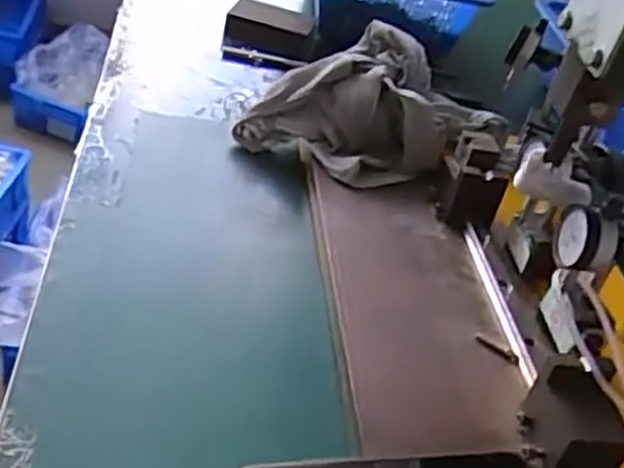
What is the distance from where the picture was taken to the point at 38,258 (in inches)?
54.29

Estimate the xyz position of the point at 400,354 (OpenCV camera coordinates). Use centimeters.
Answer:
(5.7, 7.8, 49.8)

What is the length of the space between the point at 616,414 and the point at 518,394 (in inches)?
2.46

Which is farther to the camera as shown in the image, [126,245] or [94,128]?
[94,128]

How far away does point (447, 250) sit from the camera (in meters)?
0.594

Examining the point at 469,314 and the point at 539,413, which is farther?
the point at 469,314

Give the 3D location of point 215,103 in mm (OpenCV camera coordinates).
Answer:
(-97, -130, 771)

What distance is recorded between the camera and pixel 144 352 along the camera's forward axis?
0.503m

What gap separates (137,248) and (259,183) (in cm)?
13.3

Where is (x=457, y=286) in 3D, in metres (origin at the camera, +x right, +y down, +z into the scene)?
(0.107, 0.039, 0.564)

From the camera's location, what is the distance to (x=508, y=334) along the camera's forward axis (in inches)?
20.34

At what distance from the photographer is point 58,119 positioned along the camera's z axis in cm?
209.7

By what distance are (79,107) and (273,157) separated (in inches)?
57.13

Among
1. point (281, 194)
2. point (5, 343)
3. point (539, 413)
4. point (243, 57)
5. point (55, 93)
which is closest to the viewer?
point (539, 413)

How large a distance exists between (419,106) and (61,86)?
64.08 inches

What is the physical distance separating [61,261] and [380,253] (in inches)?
8.98

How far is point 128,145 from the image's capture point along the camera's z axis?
67.5cm

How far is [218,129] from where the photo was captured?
73.7cm

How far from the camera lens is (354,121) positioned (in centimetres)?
67.4

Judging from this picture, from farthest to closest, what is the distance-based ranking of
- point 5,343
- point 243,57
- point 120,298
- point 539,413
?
point 5,343 > point 243,57 > point 120,298 > point 539,413

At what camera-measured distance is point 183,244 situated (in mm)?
576

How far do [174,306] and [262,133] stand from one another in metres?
0.226

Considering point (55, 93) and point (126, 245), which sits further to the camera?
point (55, 93)
